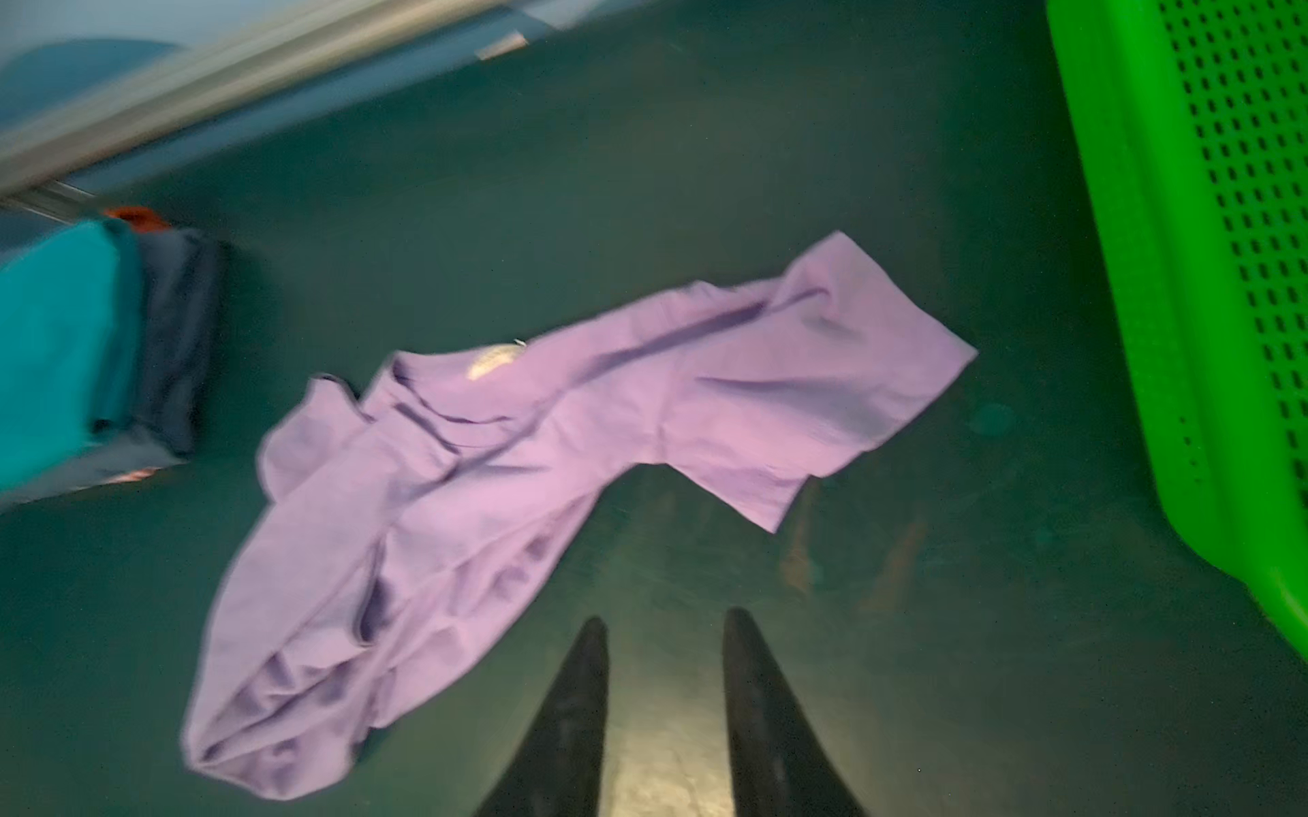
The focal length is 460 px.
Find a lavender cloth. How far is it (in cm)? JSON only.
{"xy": [433, 489], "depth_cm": 29.8}
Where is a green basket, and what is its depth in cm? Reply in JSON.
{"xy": [1165, 100], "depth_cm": 16.6}
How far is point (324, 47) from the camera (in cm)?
35.6
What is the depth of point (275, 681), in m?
0.279
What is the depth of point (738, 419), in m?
0.245
